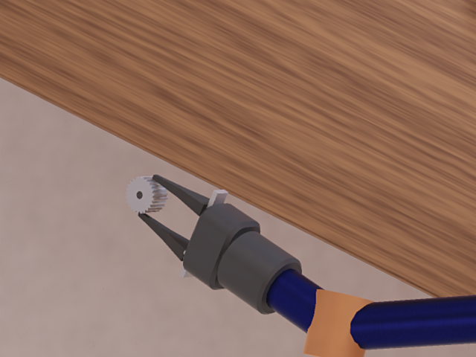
> What's the distance to the gear @ [146, 195] from the camera position?
[A] 1.73 m [B] 0.39 m [C] 1.05 m [D] 0.64 m
[A]
> Is the point at [266, 245] or the point at [47, 335] the nearer one?
[A] the point at [47, 335] [B] the point at [266, 245]
[B]
> Estimate how far the point at [331, 329] lies from the gear @ [146, 195] in the physical scene.
[A] 0.25 m [B] 0.06 m [C] 0.03 m [D] 0.12 m
[A]
> how far away is the point at [358, 338] from the camera in this shot
[A] 1.59 m [B] 2.77 m [C] 4.84 m
[A]
> What is the distance between the camera and the point at [367, 265]?
[A] 4.09 m [B] 1.67 m [C] 2.61 m
[C]
